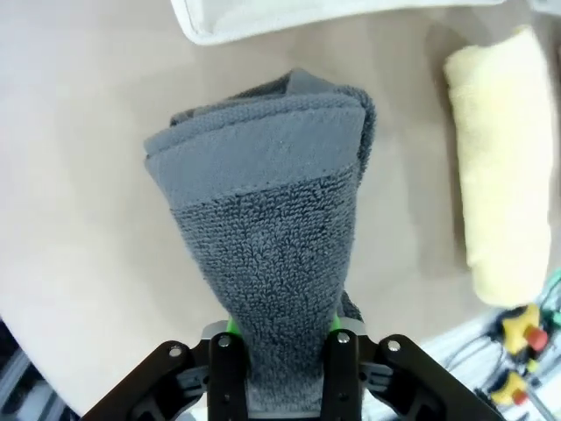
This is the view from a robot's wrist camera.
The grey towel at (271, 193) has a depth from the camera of 8.5cm.
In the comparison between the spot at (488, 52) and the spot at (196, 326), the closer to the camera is the spot at (488, 52).
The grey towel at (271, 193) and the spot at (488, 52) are 17.8cm apart.
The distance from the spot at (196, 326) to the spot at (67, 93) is 22.0cm.
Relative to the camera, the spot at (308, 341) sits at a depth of 10.4cm.
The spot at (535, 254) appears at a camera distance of 19.4cm.
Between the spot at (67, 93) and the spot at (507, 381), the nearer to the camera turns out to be the spot at (67, 93).
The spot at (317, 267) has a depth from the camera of 9.5cm.
